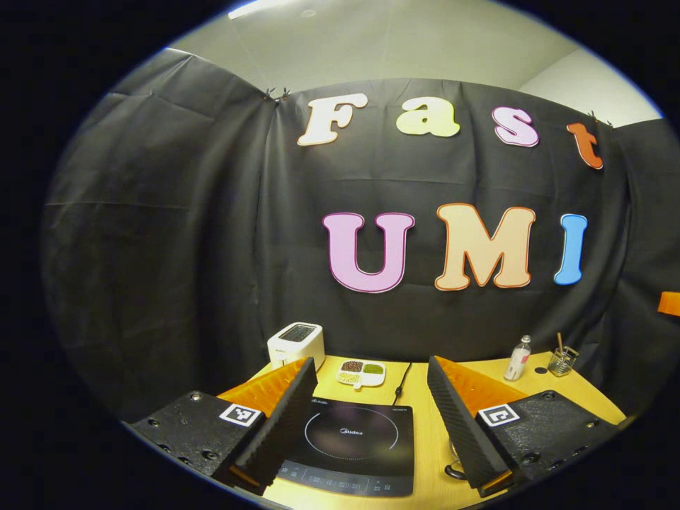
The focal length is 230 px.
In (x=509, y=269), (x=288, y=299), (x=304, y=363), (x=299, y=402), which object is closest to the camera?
(x=299, y=402)

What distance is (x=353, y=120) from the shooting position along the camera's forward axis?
2.514 ft

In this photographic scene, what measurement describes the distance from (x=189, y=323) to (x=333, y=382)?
0.569m

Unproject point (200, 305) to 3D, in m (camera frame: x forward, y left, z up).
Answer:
(0.734, 0.546, -0.211)

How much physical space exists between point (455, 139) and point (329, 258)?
67.1 cm

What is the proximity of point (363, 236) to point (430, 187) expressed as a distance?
29.5 centimetres

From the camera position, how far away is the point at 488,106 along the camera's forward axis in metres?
0.568

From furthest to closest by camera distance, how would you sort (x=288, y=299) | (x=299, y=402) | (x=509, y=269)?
1. (x=288, y=299)
2. (x=509, y=269)
3. (x=299, y=402)

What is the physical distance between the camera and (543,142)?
501 mm

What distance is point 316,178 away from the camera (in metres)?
0.807

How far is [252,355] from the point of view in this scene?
0.898 meters

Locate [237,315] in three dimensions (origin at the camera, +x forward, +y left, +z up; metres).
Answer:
(0.904, 0.463, -0.296)

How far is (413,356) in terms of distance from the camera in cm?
70.6

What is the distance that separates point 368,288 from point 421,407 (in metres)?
0.466

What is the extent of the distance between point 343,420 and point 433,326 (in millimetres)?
456

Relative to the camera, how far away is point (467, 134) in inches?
24.16

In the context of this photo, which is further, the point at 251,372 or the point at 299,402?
the point at 251,372

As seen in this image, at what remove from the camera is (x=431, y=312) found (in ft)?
2.237

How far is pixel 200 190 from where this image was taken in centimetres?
70.8

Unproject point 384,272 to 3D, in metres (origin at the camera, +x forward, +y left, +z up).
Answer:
(0.731, -0.145, -0.065)

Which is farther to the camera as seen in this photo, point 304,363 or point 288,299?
point 288,299

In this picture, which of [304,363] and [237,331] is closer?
[304,363]

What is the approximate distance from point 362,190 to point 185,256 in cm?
68.4
